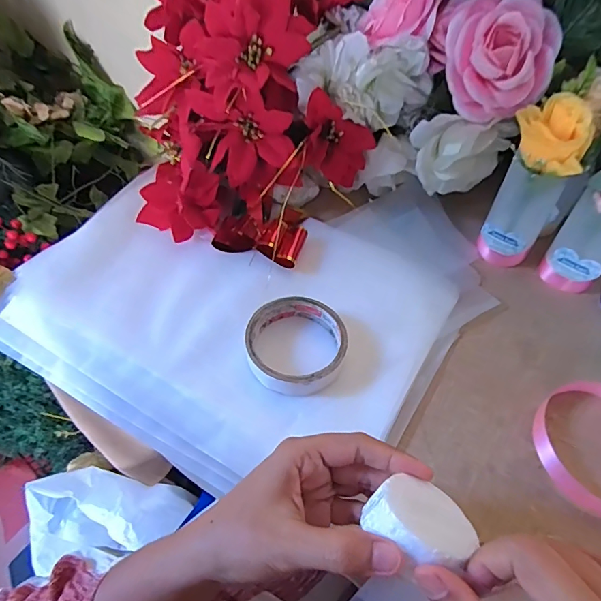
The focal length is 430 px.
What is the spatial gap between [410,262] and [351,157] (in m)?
0.124

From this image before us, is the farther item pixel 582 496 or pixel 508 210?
pixel 508 210

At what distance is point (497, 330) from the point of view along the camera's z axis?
40.7 centimetres

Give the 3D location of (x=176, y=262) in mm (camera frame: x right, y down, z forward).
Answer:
(-122, -34, 445)

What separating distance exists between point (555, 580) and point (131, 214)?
45.7 centimetres

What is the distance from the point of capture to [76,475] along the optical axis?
66.8cm

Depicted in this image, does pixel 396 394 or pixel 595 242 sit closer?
pixel 396 394

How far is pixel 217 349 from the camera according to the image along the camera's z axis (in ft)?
1.257

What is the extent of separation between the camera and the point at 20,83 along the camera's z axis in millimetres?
984

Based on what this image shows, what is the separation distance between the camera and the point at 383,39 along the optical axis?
0.454 metres

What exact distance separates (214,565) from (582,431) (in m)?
0.319

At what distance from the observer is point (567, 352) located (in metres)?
0.395

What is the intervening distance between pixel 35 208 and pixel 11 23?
1.603 ft

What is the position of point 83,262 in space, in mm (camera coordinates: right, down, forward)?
(-207, -33, 431)

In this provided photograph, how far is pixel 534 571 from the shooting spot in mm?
157

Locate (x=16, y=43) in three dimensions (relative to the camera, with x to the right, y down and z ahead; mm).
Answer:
(-597, -531, 1020)

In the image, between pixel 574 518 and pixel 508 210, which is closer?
pixel 574 518

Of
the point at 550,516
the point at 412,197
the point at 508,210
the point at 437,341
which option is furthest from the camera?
the point at 412,197

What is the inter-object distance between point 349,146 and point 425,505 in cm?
36.7

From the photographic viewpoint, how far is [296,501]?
219mm

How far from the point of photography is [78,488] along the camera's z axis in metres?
0.641

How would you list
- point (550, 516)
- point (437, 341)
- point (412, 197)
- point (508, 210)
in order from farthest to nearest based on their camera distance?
point (412, 197), point (508, 210), point (437, 341), point (550, 516)

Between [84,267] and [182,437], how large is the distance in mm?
199
